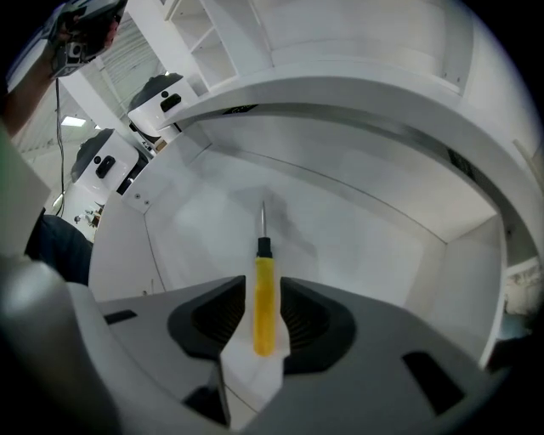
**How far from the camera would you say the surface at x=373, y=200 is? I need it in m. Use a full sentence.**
In camera coordinates, the surface at x=373, y=200 has a depth of 0.133 meters.

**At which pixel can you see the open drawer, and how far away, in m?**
x=357, y=233, 0.125 meters

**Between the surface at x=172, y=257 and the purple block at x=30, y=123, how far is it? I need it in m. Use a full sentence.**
This photo doesn't show any purple block.

